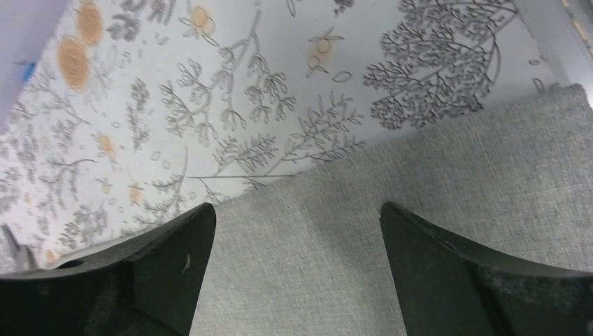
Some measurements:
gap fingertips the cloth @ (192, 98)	10.1 cm.
